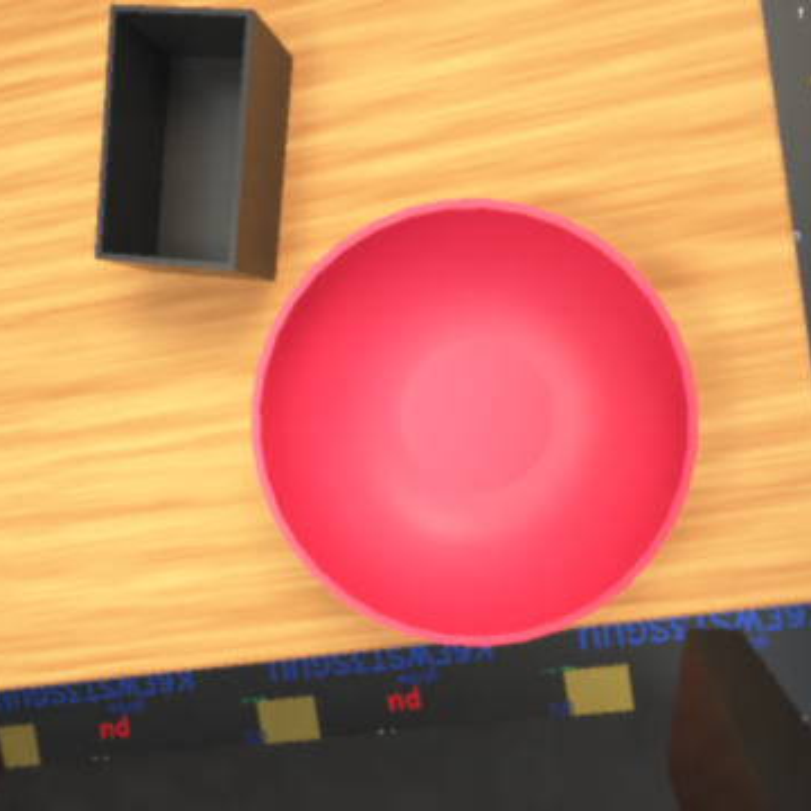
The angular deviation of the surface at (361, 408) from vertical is 58 degrees.
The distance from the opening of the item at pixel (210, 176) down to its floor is 1.7 inches.
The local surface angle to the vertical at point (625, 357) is 42 degrees.
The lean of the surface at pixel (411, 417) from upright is 90 degrees.
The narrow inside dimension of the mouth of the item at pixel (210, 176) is 1.8 inches.
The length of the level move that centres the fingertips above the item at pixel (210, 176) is 6.0 inches.
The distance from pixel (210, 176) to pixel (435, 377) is 4.6 inches.
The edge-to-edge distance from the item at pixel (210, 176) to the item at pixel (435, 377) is 0.8 inches.
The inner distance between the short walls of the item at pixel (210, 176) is 3.2 inches.
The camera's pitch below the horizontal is 80 degrees.
